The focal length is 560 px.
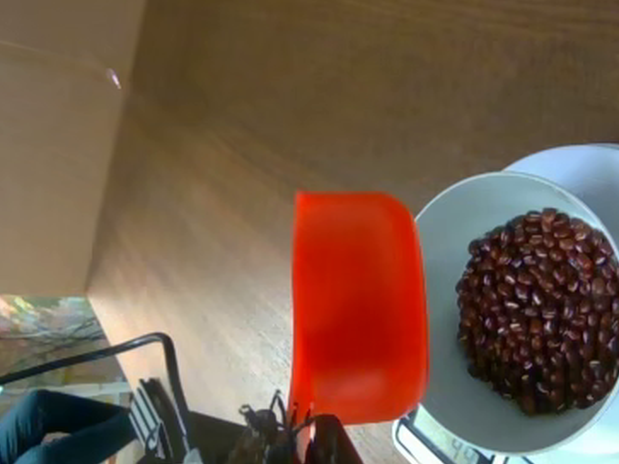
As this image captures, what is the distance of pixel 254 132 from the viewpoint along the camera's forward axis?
57.5 cm

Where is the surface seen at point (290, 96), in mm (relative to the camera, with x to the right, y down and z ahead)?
(-18, -129, 529)

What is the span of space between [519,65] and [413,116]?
8.5 cm

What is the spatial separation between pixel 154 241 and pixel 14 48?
36.9 centimetres

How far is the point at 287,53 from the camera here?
541mm

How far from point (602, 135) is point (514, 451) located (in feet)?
0.563

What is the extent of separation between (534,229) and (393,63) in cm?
20.4

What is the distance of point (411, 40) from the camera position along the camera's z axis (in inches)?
16.16

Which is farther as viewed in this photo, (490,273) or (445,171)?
(445,171)

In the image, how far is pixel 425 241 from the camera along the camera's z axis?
0.283 meters

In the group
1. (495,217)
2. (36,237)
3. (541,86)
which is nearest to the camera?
(495,217)

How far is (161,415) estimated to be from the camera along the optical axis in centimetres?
66.5

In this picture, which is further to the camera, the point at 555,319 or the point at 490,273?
the point at 490,273

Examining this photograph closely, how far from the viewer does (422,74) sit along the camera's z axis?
1.309ft

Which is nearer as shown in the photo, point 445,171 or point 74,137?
point 445,171

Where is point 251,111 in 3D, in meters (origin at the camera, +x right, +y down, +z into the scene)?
(-0.061, -0.127, 0.585)

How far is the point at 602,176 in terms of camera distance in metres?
0.253

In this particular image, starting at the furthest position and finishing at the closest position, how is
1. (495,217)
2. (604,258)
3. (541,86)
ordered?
(541,86) > (495,217) > (604,258)

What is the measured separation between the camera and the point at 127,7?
873mm

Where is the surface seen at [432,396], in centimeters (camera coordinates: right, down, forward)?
(5.9, 8.0, 26.7)

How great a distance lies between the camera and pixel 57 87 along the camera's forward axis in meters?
0.870

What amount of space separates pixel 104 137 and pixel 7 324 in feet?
6.119

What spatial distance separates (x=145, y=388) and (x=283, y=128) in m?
0.397
